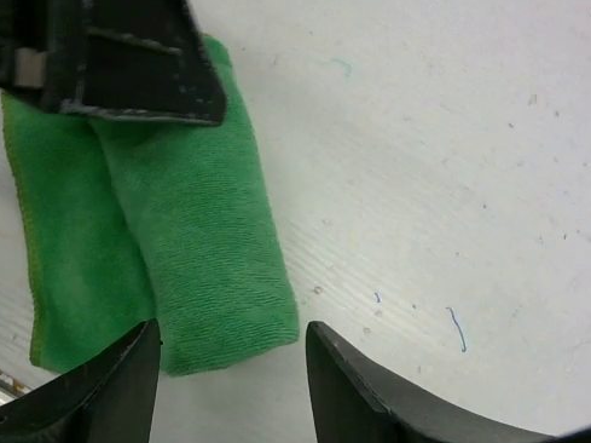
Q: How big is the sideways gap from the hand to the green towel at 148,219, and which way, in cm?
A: About 3.4 centimetres to the left, I think.
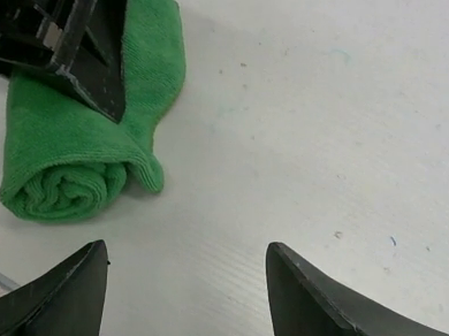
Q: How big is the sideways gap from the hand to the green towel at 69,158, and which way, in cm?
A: About 5.3 centimetres to the left, I think.
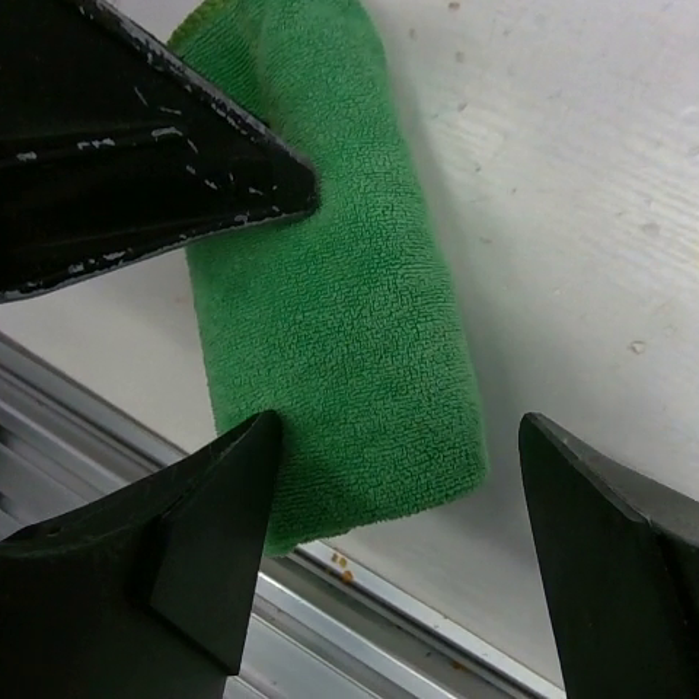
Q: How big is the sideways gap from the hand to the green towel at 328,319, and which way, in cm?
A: About 1.8 centimetres to the left, I think.
